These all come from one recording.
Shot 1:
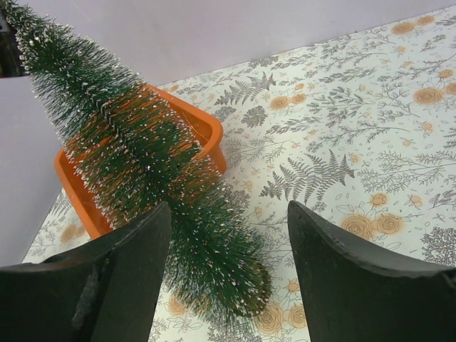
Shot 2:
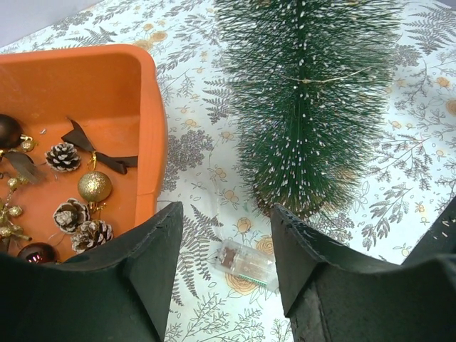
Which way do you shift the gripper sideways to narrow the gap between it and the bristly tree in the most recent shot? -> Right.
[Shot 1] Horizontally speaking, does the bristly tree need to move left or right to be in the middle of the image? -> Right.
